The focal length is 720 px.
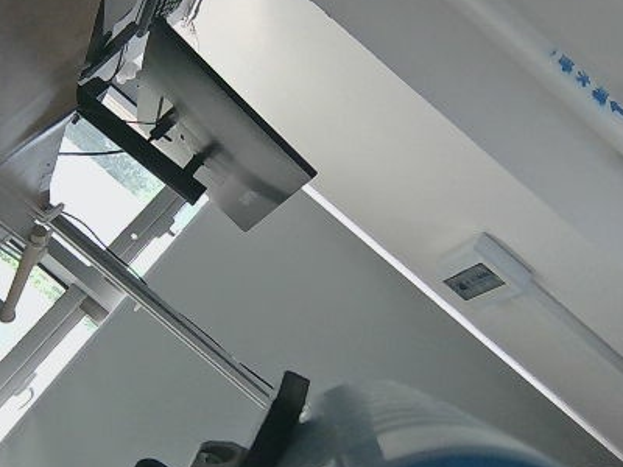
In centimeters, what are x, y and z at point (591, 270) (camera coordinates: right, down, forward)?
(92.9, 12.2, 253.1)

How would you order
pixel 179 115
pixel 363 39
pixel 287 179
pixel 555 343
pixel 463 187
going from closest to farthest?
1. pixel 287 179
2. pixel 179 115
3. pixel 363 39
4. pixel 463 187
5. pixel 555 343

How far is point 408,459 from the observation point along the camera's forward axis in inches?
6.70

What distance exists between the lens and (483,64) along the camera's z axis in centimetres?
250.0

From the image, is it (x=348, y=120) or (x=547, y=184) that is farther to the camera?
(x=348, y=120)

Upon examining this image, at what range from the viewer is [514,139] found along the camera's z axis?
245.8 cm

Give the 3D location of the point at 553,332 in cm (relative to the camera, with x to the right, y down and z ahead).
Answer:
(89.4, 36.8, 280.0)

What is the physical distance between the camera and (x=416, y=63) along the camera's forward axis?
240.3cm

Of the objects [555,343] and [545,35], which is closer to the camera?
[545,35]

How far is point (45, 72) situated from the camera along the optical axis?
0.869 metres

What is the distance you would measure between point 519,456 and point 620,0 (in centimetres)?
270.5

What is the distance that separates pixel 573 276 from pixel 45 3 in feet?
7.364

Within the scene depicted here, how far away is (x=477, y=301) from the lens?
2856 millimetres

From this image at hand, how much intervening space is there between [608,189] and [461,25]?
0.738 m

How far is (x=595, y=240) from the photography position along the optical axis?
2.457 meters

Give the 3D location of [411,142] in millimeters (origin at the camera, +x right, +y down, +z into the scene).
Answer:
(343, -314, 2542)

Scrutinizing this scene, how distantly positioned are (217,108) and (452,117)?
4.824ft

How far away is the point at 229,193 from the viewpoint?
1.315 meters

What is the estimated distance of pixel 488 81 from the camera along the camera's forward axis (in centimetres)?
248.9

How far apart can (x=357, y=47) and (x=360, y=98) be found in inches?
8.58

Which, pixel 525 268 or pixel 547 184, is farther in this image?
pixel 525 268

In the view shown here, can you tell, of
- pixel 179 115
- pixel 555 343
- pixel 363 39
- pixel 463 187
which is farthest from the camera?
pixel 555 343

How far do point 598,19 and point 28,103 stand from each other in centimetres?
228.8
